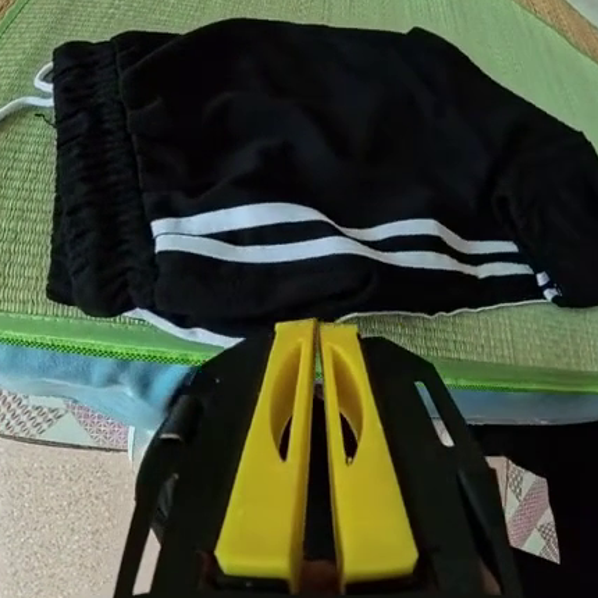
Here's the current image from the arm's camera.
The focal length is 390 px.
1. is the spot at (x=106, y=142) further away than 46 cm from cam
no
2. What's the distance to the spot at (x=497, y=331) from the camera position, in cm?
The spot at (x=497, y=331) sits about 32.8 cm away.
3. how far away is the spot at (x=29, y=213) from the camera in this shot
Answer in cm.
I'd say 23.3 cm.
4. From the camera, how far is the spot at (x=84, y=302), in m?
About 0.200 m.
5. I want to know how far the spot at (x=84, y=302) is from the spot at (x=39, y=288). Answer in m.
That's roughly 0.055 m.
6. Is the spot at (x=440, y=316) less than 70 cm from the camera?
yes
